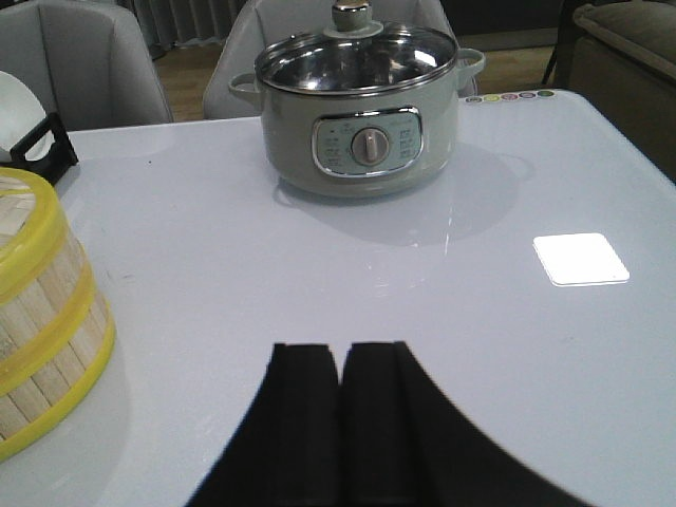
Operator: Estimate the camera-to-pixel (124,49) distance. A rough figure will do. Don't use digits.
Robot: Eighty-nine centimetres.
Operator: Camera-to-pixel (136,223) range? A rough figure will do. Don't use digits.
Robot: Sixty-three centimetres.
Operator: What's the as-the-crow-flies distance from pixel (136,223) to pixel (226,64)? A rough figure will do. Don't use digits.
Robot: Forty-one centimetres.
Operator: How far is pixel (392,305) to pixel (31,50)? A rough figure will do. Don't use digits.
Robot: Eighty-seven centimetres.
